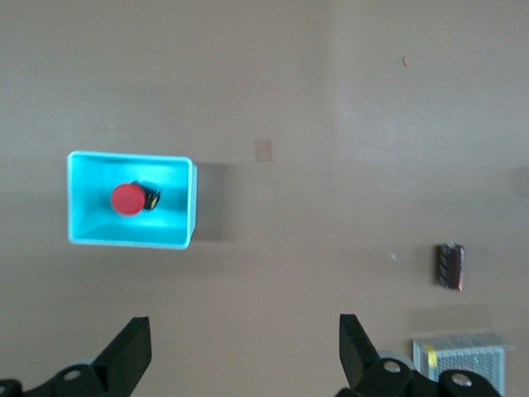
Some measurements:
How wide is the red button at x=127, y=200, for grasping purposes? My estimate is 38 millimetres.
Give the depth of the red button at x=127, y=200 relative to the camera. It's 367 millimetres away.
